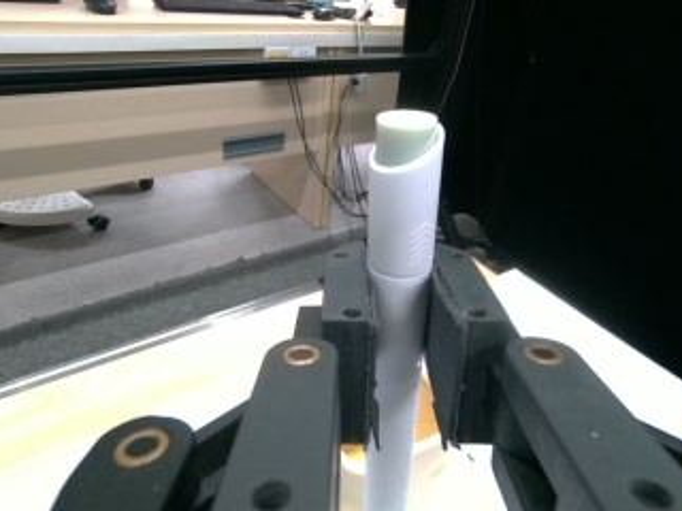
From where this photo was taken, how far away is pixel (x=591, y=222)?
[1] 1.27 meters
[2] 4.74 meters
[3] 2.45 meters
1
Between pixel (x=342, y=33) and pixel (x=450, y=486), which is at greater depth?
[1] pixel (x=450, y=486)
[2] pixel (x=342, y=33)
2
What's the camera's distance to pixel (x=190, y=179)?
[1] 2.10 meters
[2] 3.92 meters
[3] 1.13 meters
1
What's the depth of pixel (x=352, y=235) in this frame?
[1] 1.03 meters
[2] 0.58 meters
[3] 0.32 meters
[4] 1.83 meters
4
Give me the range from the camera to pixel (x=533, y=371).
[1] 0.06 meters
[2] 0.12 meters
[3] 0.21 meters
1
